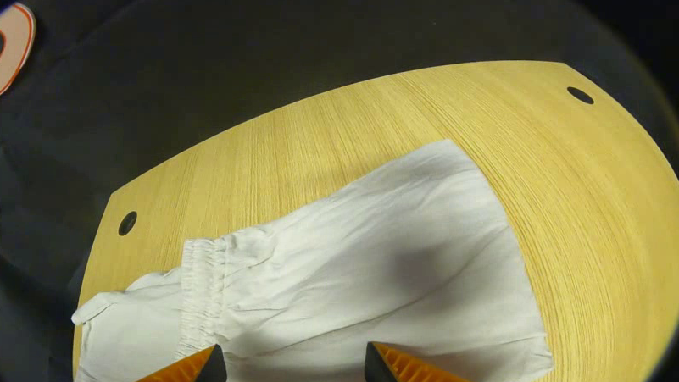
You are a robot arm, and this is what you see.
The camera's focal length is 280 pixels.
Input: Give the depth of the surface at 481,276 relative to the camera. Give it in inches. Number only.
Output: 5.9
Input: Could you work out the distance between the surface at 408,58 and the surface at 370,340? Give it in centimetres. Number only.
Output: 45.1
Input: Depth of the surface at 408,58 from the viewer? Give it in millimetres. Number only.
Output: 398
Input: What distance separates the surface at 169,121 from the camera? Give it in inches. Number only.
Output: 15.2
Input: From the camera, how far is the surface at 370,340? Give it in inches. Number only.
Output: 5.6
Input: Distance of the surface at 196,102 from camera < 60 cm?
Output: yes
